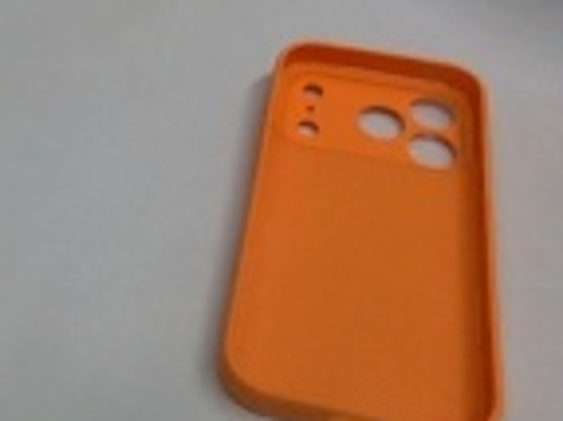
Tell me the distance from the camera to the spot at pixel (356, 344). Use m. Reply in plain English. From where the picture was taken, the spot at pixel (356, 344) is about 0.258 metres away.
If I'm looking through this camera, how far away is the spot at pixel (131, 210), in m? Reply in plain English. The range from the camera to the spot at pixel (131, 210) is 0.279 metres.
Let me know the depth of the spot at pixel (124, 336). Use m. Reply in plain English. From where the picture was taken, the spot at pixel (124, 336) is about 0.246 metres away.
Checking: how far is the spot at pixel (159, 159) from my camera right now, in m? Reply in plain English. Looking through the camera, the spot at pixel (159, 159) is about 0.297 metres away.
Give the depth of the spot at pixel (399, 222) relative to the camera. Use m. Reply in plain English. By my estimate, the spot at pixel (399, 222) is 0.294 metres from the camera.
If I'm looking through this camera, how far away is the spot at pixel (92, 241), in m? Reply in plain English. The z-distance from the camera to the spot at pixel (92, 241) is 0.266 metres.
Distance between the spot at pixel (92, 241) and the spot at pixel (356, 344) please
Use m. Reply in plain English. The segment joining the spot at pixel (92, 241) and the spot at pixel (356, 344) has a length of 0.085 metres.
